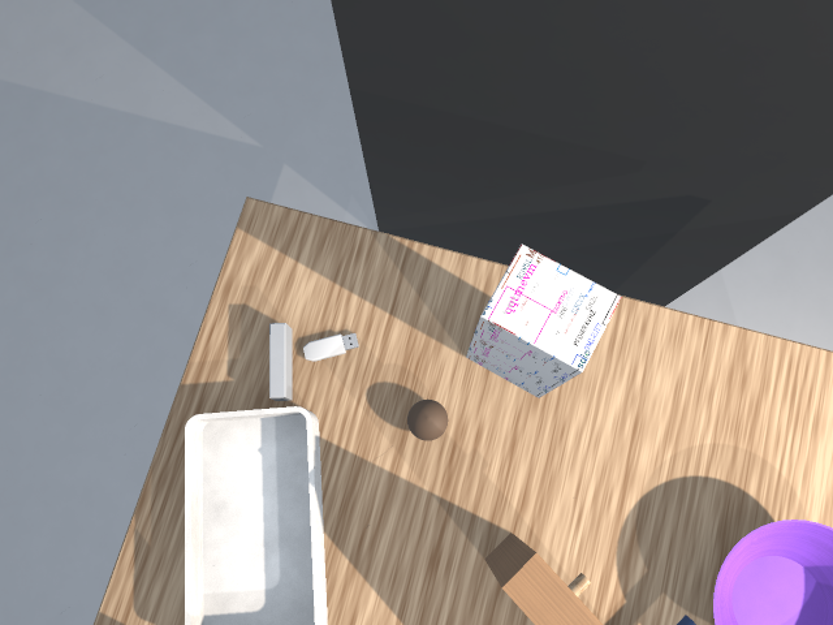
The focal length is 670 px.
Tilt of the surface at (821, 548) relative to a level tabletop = 53 degrees
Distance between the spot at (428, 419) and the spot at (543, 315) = 16 centimeters
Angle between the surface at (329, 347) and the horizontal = 1 degree
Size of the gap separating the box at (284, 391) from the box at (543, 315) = 15 centimeters
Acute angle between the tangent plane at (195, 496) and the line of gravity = 2 degrees
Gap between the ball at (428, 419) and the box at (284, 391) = 10 centimeters
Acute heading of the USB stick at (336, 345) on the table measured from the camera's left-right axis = 15 degrees
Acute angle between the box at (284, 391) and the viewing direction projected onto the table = 2 degrees
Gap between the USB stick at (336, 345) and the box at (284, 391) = 1 centimeter
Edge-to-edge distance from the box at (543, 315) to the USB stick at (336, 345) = 9 centimeters
